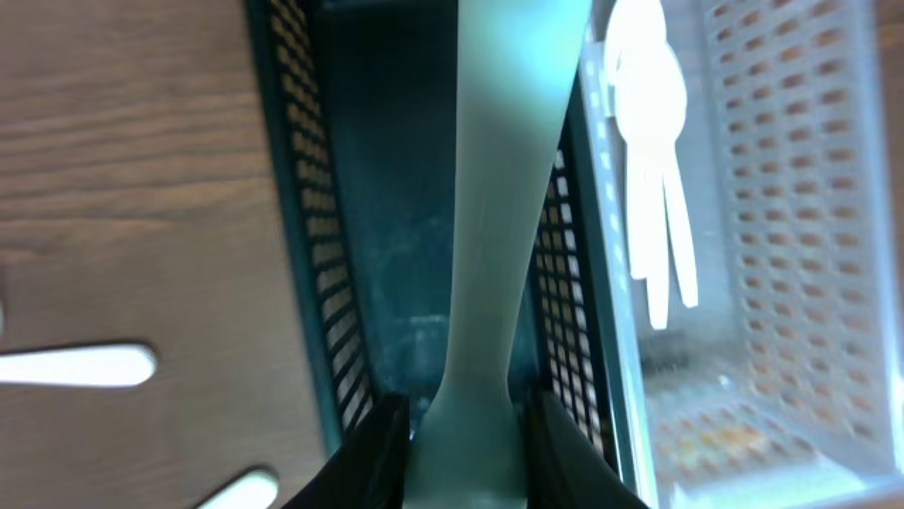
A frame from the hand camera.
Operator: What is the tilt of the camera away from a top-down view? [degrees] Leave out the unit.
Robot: 6
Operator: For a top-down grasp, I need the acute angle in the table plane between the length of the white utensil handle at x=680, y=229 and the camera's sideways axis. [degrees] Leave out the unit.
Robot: 78
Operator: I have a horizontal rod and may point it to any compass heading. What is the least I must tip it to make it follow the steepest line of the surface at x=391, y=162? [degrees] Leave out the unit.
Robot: 2
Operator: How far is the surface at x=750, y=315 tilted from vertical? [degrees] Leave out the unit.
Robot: 6
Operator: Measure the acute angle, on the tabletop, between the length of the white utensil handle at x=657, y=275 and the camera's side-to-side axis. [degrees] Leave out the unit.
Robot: 86
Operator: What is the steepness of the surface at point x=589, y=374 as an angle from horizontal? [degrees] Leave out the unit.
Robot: 86
